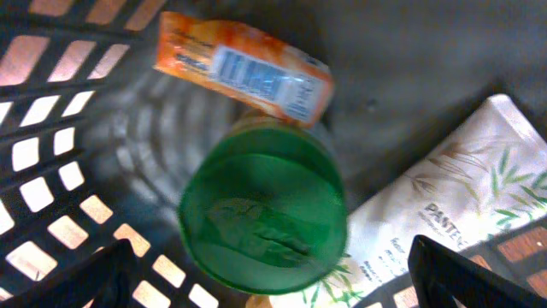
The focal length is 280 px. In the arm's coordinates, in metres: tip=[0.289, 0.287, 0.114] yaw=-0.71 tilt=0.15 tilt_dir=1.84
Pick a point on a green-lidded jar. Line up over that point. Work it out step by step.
Green-lidded jar: pixel (262, 213)
Going straight down, the gripper lands at: (275, 236)
Error right in the image ≈ -0.004 m
Error up in the image ≈ 0.010 m
Image right, in the arm's axes = (cos(yaw), sin(yaw)) = (cos(-0.71), sin(-0.71)) = (0.758, -0.652)
Image up, in the arm's axes = (-sin(yaw), cos(yaw)) = (0.652, 0.758)
Move = error right × image right + error up × image up = -0.004 × (0.758, -0.652) + 0.010 × (0.652, 0.758) = (0.003, 0.010) m
Goal = tip + move = (0.289, 0.287) + (0.003, 0.010) = (0.292, 0.297) m
Distance to move = √(0.003² + 0.010²) = 0.010 m
Lined up before moving (within 0.02 m)? 0.010 < 0.02, so yes
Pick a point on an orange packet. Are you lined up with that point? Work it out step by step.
Orange packet: pixel (219, 54)
Going straight down, the gripper lands at: (275, 236)
Error right in the image ≈ -0.026 m
Error up in the image ≈ 0.063 m
Image right, in the arm's axes = (cos(yaw), sin(yaw)) = (cos(-0.71), sin(-0.71)) = (0.758, -0.652)
Image up, in the arm's axes = (-sin(yaw), cos(yaw)) = (0.652, 0.758)
Move = error right × image right + error up × image up = -0.026 × (0.758, -0.652) + 0.063 × (0.652, 0.758) = (0.021, 0.065) m
Goal = tip + move = (0.289, 0.287) + (0.021, 0.065) = (0.310, 0.352) m
Distance to move = √(0.021² + 0.065²) = 0.068 m
Lined up (within 0.02 m)? 0.068 ≥ 0.02, so no
